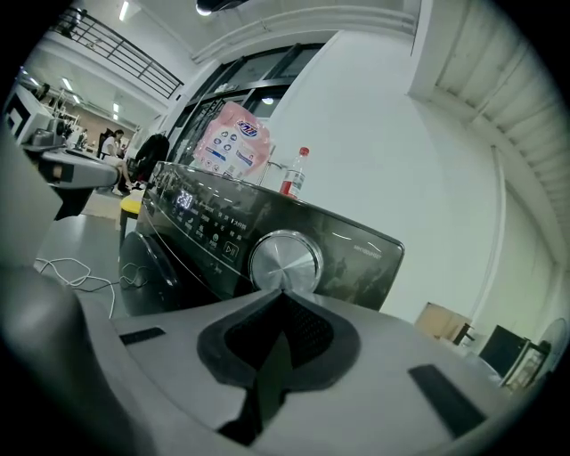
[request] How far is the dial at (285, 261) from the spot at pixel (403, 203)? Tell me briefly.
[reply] ~99.8 centimetres
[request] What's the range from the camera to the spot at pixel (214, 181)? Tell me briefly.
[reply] Approximately 16.2 centimetres.
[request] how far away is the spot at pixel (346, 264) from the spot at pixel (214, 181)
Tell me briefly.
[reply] My estimate is 18.7 centimetres.
